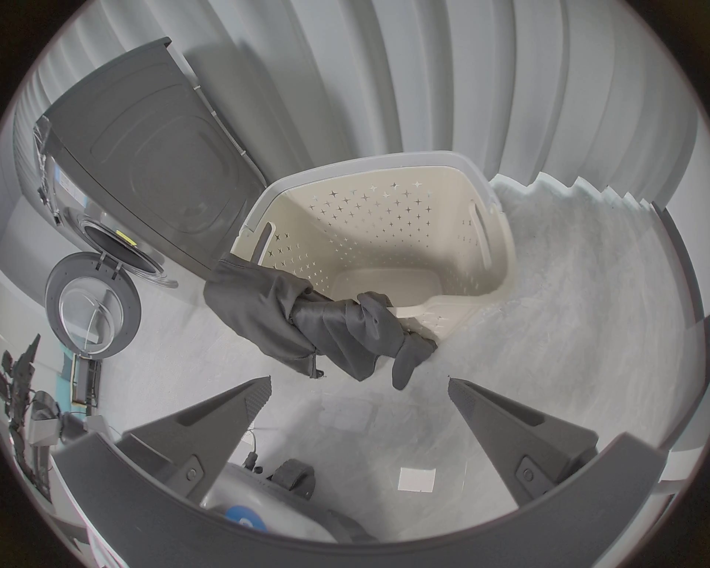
### Estimate depth: the garment at <296, 318>. [m] Leave out the unit.
0.228

### Assess if pixel <453, 227> is at a larger distance from the camera than pixel <247, 144>.
no

### Is pixel <296, 391> set back farther from the camera than pixel <439, 422>?
yes

### How far is the garment at <296, 318> located from pixel <439, 422>? [m] Leave out the unit.
0.419

### Depth estimate for pixel <383, 249>, please. [m] Leave out the unit.
0.504

### What's the distance from my viewpoint to pixel <367, 394>? [m] Leave out the unit.
0.448

